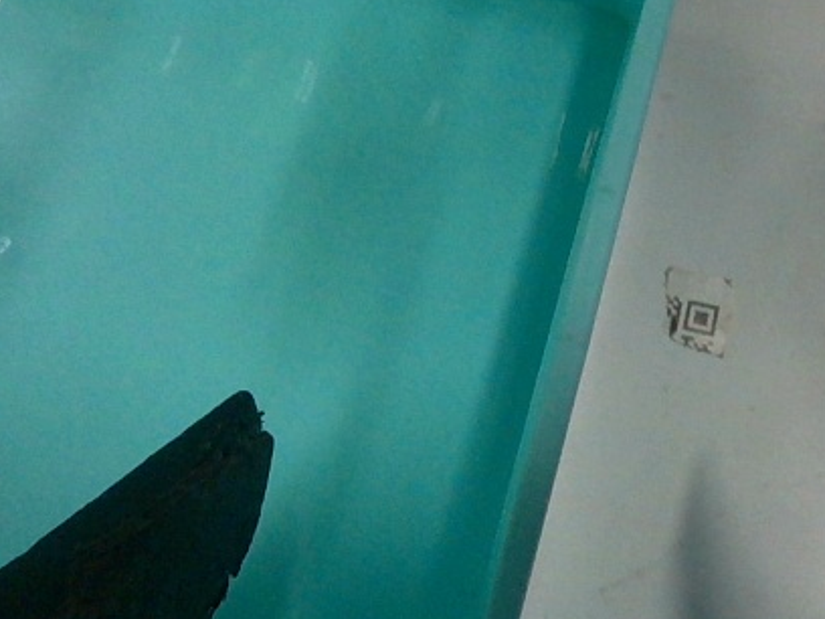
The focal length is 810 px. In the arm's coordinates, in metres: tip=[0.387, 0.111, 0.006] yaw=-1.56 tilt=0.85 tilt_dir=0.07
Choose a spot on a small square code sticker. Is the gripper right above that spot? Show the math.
Small square code sticker: pixel (694, 316)
Spot straight below the gripper: (597, 463)
Gap right in the image ≈ 0.023 m
Gap up in the image ≈ 0.034 m
Image right, in the arm's axes = (cos(yaw), sin(yaw)) = (cos(-1.56), sin(-1.56)) = (0.011, -1.000)
Image up, in the arm's axes = (-sin(yaw), cos(yaw)) = (1.000, 0.011)
Move = gap right * image right + gap up * image up = 0.023 * (0.011, -1.000) + 0.034 * (1.000, 0.011) = (0.034, -0.023) m
New position = tip + move = (0.387, 0.111) + (0.034, -0.023) = (0.421, 0.088) m
Distance to move = sqrt(0.034^2 + (-0.023)^2) = 0.041 m
Lined up (within 0.02 m)? 0.041 >= 0.02, so no
